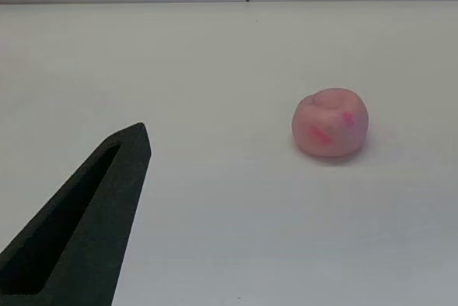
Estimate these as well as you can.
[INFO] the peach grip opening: 6.1 centimeters.
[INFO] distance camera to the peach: 39.1 centimeters.
